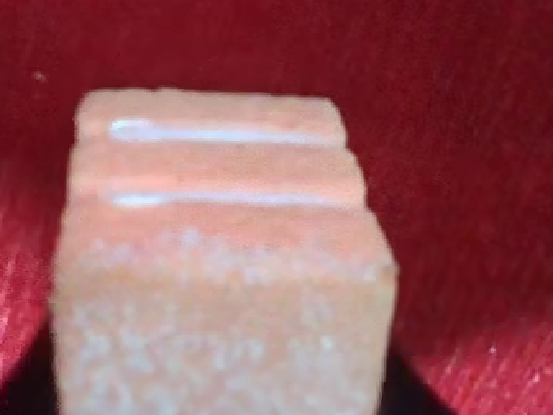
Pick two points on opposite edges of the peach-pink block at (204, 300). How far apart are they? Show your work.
Actual span ≈ 2.7 cm
Opposite edges: (51, 300), (394, 300)
Span in the image = 394 − 51 = 343 px
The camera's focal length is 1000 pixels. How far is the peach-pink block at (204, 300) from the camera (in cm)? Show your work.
Distance from the camera = focal length × actual span / span in the image = 1000 × 2.7 / 343 = 7.9 cm
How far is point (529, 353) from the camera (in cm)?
12.8
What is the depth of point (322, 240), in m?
0.081
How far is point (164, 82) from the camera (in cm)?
11.0
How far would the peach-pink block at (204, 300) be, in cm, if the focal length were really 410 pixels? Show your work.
Distance from the camera = focal length × actual span / span in the image = 410 × 2.7 / 343 = 3.2 cm
